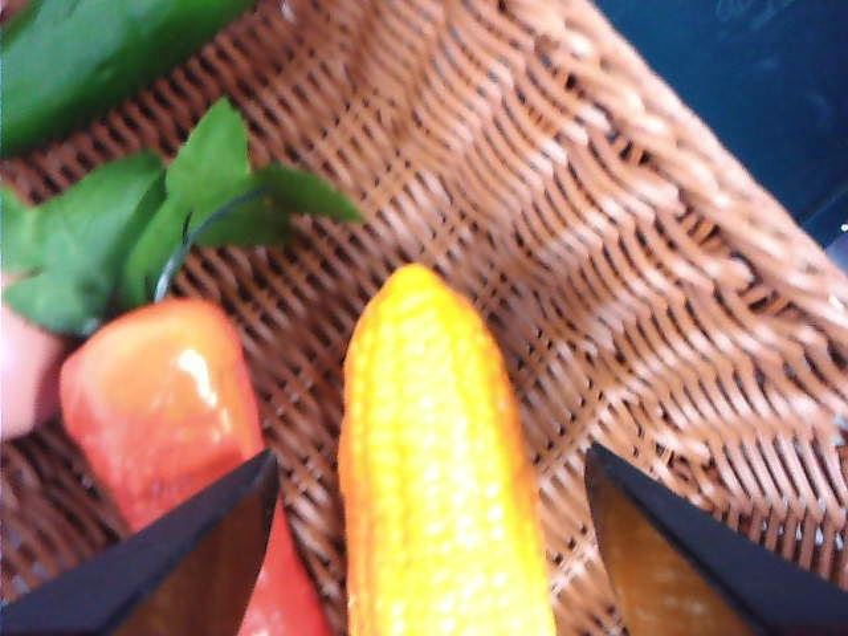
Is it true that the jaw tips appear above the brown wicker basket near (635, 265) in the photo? no
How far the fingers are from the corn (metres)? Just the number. 0.006
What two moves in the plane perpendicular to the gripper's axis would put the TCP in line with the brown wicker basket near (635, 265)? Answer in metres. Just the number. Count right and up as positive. [+0.048, +0.032]
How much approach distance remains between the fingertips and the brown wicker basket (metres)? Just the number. 0.037
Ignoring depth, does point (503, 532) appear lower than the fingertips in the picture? yes
